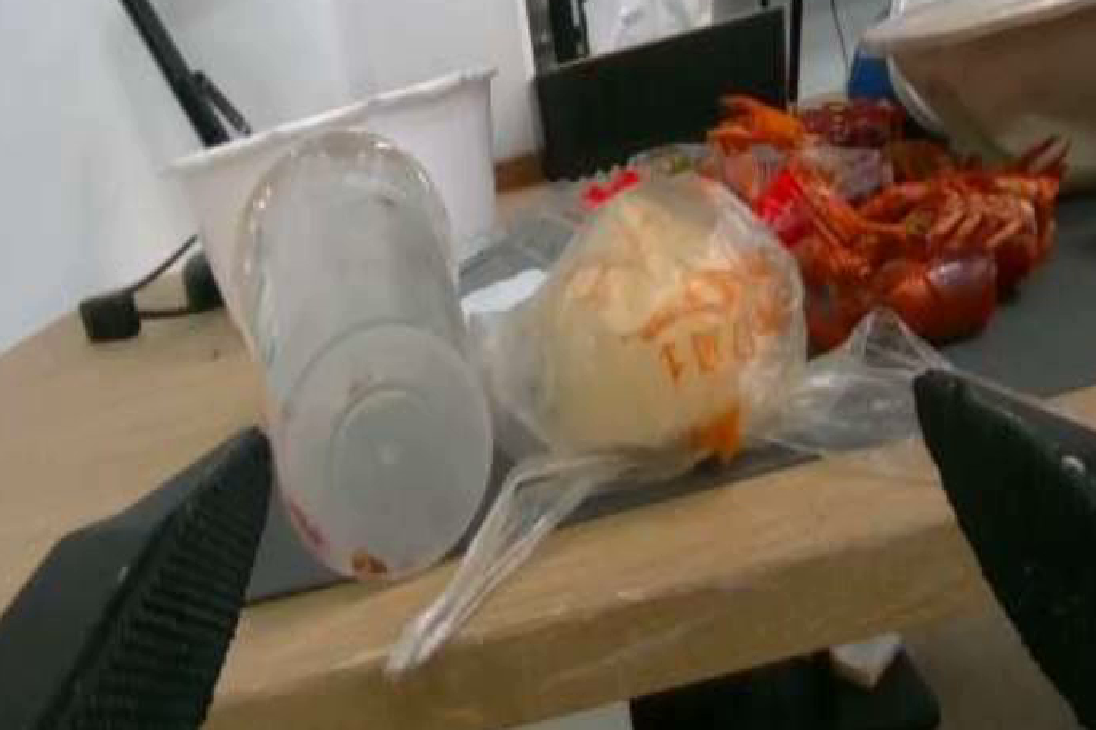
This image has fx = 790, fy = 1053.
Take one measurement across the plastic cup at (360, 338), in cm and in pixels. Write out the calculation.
Physical size ≈ 14.1 cm
Edge pixels: (318, 135), (410, 572)
Size in pixels = √((410 − 318)² + (572 − 135)²) = 447 px
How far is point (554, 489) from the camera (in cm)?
20.6
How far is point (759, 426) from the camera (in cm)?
21.2
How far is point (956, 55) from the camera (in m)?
0.328
